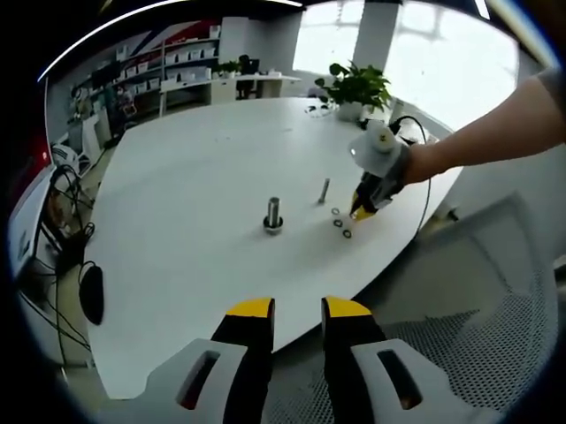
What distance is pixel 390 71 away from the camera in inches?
73.15

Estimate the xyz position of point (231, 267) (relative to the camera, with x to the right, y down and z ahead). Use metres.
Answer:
(-0.099, 0.081, 0.274)

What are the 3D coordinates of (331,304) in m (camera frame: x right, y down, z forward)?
(0.020, 0.050, 0.095)

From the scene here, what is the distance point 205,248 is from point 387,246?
0.343m

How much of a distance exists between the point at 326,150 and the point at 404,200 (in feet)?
0.973

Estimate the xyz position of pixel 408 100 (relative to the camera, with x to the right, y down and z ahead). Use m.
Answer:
(1.591, -1.620, 1.903)

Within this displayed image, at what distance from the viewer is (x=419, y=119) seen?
188.1 cm

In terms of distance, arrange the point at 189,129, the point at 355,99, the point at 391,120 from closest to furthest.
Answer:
the point at 189,129
the point at 355,99
the point at 391,120

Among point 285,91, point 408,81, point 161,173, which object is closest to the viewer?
point 161,173

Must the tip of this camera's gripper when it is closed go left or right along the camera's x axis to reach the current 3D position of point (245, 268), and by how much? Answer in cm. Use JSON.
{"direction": "left", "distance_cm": 7.4}

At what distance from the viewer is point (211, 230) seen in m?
0.316

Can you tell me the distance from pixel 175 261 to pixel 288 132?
0.583 m

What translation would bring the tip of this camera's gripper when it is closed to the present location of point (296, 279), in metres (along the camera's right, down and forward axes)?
(0.005, 0.048, 0.152)

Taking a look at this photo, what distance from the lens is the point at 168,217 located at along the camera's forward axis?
0.318 m

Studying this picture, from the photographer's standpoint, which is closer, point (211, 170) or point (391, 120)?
point (211, 170)

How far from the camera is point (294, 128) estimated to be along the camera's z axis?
70.2cm

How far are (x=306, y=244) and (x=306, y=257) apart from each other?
0.027 m

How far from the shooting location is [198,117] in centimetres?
74.5

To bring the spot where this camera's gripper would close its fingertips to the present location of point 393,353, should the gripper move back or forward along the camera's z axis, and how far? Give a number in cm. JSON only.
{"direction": "back", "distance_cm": 7.4}

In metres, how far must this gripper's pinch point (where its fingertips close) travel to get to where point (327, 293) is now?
0.165

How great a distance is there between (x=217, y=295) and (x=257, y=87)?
431.8 centimetres

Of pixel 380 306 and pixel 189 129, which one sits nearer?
pixel 380 306

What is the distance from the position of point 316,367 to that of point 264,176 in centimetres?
40.8

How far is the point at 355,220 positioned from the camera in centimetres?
38.0

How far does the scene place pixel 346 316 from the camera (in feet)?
0.271

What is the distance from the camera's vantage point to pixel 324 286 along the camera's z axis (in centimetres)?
27.2

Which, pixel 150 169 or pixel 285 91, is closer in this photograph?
pixel 150 169
